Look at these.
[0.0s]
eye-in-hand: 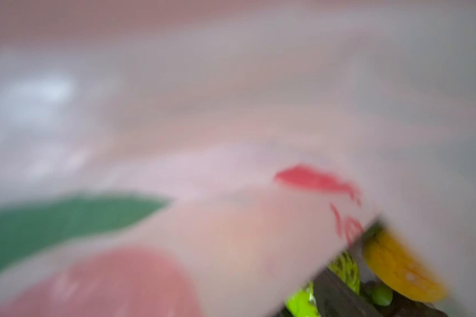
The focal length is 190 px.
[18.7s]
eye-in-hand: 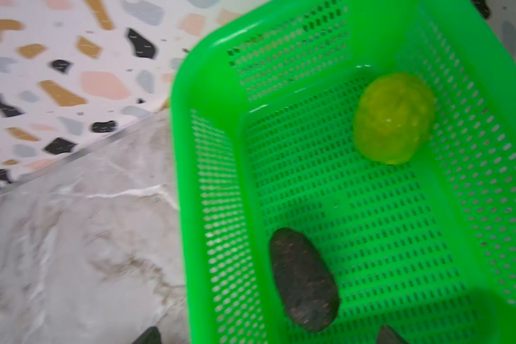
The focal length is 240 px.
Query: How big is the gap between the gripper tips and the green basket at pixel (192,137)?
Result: approximately 7.8in
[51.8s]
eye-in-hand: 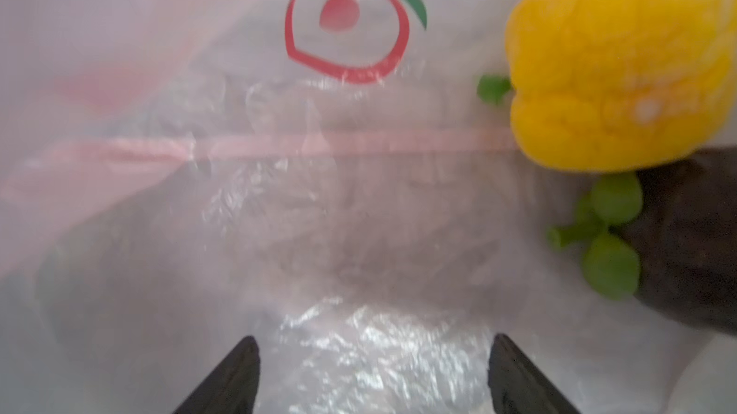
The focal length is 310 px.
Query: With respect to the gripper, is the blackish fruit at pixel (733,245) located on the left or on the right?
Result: right
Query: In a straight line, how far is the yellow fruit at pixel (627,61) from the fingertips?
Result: approximately 4.0in
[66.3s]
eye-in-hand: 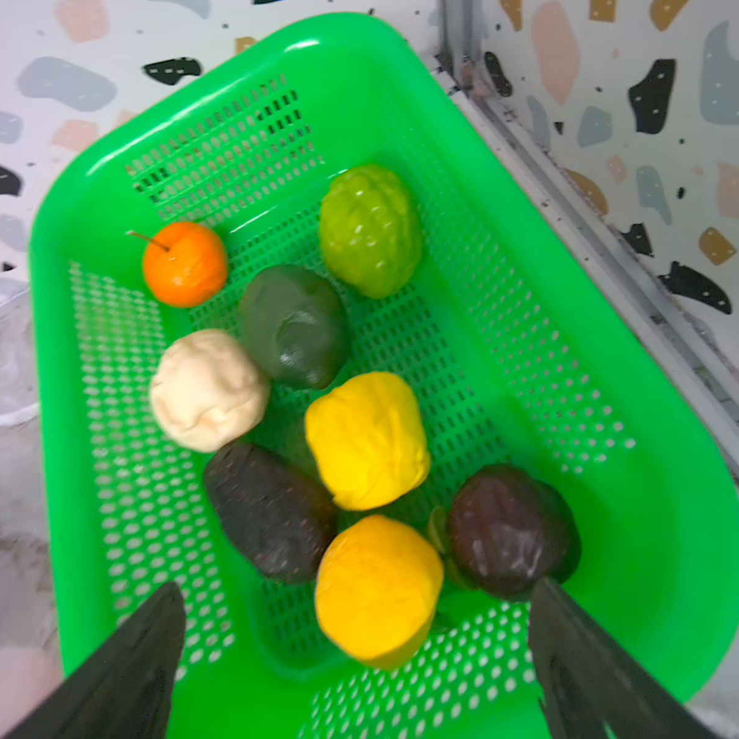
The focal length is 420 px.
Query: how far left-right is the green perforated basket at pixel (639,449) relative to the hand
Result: 4.4in right
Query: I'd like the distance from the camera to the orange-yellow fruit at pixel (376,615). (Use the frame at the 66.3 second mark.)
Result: approximately 7.2in
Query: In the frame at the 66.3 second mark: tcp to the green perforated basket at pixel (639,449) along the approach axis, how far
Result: approximately 2.6in
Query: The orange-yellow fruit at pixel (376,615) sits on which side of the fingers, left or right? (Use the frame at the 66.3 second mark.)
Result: right
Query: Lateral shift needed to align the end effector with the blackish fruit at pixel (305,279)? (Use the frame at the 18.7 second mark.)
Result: 1.3in right
